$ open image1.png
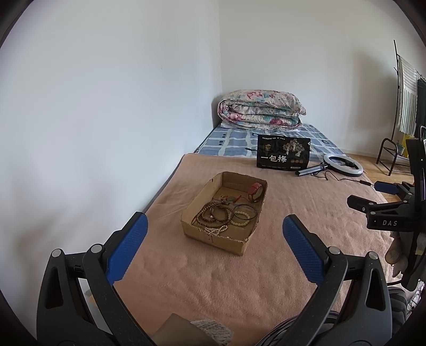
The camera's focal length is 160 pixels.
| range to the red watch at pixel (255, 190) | 48.0 centimetres |
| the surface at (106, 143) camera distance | 33.3 centimetres |
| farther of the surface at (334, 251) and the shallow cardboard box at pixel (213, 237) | the shallow cardboard box at pixel (213, 237) |
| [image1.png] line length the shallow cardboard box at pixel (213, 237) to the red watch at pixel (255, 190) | 20.9 centimetres |
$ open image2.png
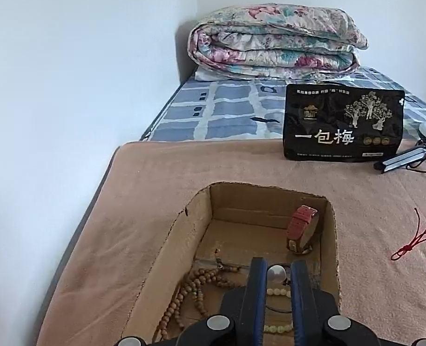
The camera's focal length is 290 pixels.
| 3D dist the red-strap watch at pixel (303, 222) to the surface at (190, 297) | 15.5 centimetres |
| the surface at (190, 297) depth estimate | 30.1 centimetres |
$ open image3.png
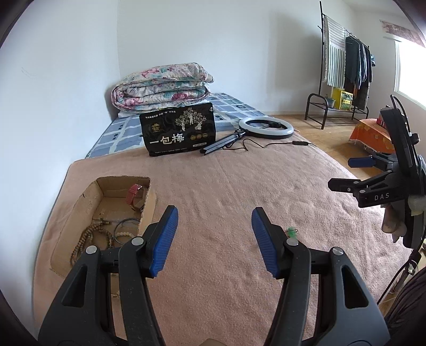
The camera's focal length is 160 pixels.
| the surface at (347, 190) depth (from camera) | 15.9 centimetres |
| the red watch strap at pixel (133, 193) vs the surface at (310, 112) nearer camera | the red watch strap at pixel (133, 193) |
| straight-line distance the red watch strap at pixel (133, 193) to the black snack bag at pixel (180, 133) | 27.3 centimetres |
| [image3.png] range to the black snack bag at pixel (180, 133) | 51.5 centimetres |
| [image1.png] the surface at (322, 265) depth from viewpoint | 6.0 centimetres |
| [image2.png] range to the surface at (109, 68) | 55.2 centimetres |
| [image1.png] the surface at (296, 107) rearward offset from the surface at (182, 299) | 87.3 centimetres |
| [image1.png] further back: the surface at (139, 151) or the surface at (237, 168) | the surface at (237, 168) |
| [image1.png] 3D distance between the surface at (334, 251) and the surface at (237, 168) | 64.8 centimetres |
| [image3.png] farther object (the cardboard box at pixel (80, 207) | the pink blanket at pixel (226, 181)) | the pink blanket |
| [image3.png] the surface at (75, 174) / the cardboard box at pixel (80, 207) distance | 26.5 centimetres |
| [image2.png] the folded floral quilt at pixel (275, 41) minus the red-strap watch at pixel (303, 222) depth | 75.6 centimetres |
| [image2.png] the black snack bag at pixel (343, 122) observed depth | 49.2 centimetres |
